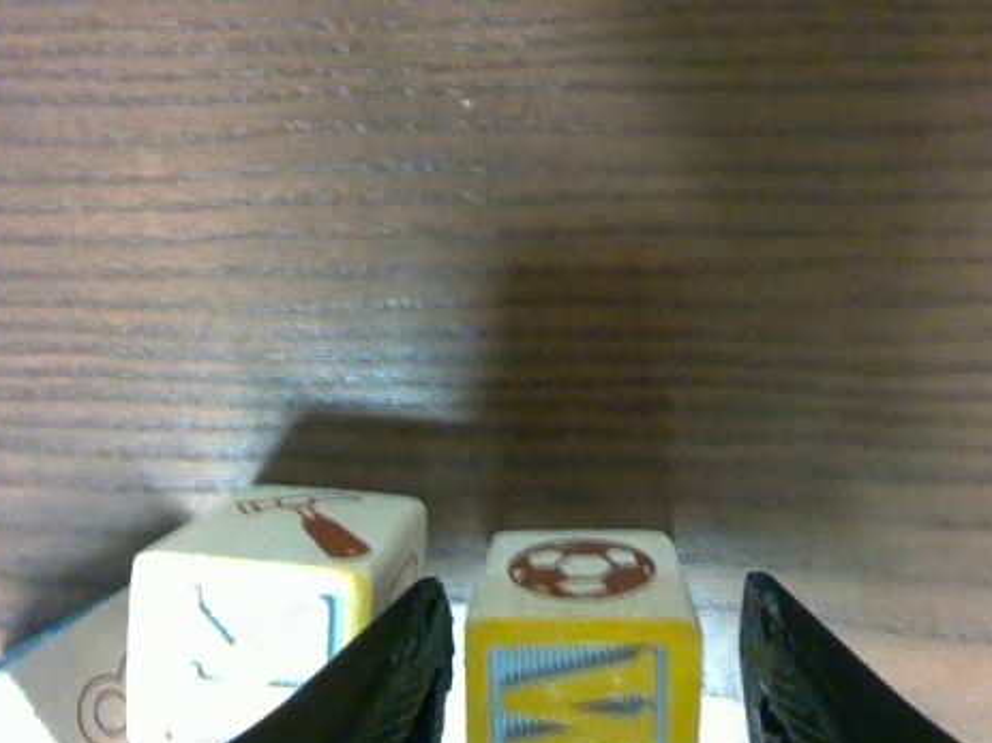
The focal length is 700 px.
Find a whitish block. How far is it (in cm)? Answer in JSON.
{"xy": [581, 628], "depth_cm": 8.5}
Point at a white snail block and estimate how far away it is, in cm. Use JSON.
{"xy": [35, 716], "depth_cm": 8.8}
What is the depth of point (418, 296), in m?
0.11
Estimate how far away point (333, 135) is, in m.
0.11
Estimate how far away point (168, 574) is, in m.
0.09
